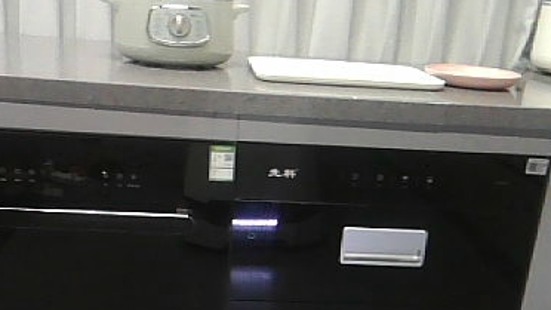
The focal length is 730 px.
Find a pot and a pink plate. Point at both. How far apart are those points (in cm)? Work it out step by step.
Pot: at (163, 27), depth ≈ 138.9 cm
Pink plate: at (456, 74), depth ≈ 146.3 cm
Difference in the image plane ≈ 57.9 cm
Depth difference = 146.3 − 138.9 = 7.4 cm
Straight-line distance = √(difference in the image plane² + depth difference²) = √(57.9² + 7.4²) = 58.4 cm
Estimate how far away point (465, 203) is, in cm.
138.1
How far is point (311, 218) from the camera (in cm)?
136.5
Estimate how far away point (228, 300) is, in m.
1.409
